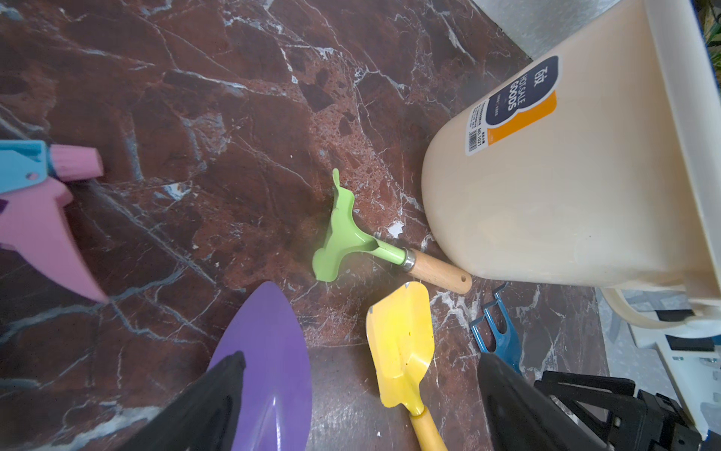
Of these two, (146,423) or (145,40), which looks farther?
(145,40)

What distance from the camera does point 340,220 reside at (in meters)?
0.196

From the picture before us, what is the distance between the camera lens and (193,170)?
156 millimetres

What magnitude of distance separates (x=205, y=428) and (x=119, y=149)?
0.463ft

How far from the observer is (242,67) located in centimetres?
18.2

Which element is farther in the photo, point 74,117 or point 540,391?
point 540,391

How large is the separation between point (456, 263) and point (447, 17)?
1.080ft

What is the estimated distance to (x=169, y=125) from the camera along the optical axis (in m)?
0.152

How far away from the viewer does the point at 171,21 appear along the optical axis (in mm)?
161

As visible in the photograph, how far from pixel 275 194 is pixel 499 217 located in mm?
167

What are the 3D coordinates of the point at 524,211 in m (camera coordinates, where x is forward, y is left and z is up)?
(0.175, -0.114, 0.008)

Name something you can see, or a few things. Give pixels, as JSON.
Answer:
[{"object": "pink-and-blue spray bottle", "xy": [35, 203]}]

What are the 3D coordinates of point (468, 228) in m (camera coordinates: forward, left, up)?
(0.218, -0.094, -0.004)

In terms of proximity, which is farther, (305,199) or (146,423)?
(305,199)

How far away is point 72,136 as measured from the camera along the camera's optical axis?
12.8 cm

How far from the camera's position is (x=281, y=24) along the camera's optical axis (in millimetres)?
205

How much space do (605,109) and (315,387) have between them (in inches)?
9.13

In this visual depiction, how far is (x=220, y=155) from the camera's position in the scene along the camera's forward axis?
0.165 metres
